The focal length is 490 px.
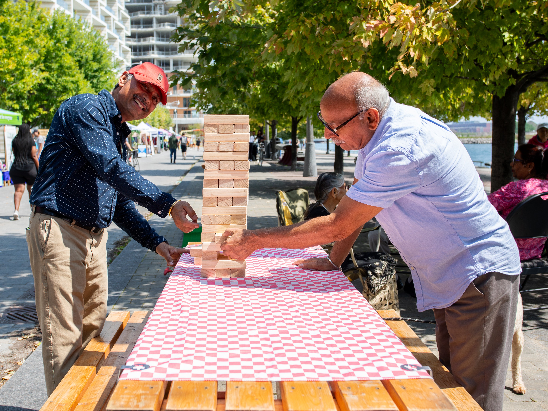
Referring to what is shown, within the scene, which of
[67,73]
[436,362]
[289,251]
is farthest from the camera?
[67,73]

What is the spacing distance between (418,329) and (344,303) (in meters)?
2.85

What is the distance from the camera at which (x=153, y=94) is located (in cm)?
286

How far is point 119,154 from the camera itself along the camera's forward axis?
281cm

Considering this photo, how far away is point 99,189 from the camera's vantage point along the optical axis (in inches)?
108

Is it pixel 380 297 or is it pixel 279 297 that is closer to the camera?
pixel 279 297

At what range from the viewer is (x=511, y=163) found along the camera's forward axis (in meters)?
4.88

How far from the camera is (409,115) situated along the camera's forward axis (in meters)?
2.13

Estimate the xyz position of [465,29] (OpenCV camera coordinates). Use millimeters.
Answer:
(2184, -2002, 5613)

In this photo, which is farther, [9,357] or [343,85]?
[9,357]

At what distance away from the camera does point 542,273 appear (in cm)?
472

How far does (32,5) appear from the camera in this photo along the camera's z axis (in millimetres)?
31238

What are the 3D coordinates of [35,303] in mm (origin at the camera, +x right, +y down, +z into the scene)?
(-2244, 925, 4661)

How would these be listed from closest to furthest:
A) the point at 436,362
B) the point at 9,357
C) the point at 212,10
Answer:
the point at 436,362, the point at 9,357, the point at 212,10

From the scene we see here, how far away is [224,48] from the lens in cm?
879

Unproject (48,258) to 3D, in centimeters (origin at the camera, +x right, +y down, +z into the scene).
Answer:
(-118, 28, 260)

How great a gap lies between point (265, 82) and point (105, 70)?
3104 cm

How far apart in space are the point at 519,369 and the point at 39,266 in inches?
129

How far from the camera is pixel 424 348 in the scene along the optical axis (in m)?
2.63

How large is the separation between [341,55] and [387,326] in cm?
421

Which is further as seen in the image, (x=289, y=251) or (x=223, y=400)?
(x=289, y=251)

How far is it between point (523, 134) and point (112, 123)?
18.8 metres

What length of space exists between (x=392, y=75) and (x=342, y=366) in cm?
433
